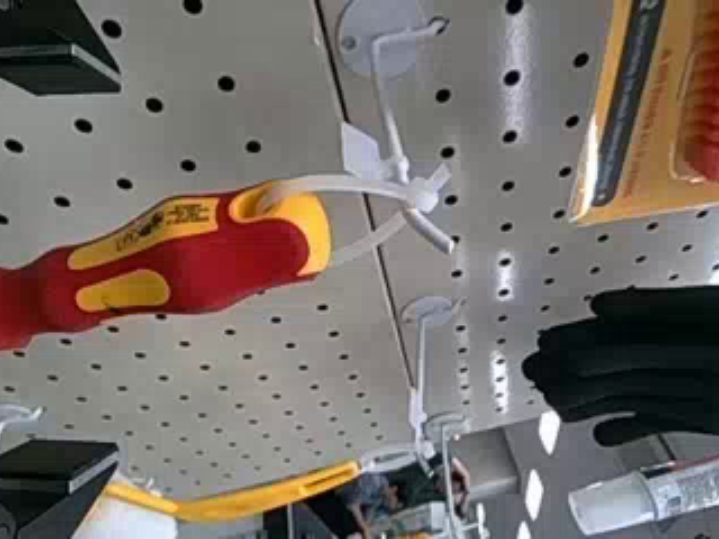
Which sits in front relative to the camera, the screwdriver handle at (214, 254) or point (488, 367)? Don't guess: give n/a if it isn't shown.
The screwdriver handle at (214, 254)
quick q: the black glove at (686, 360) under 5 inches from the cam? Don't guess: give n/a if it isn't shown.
Nope
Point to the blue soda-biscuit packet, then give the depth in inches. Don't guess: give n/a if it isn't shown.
n/a
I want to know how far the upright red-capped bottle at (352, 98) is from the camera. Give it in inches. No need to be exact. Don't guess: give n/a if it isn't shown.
n/a
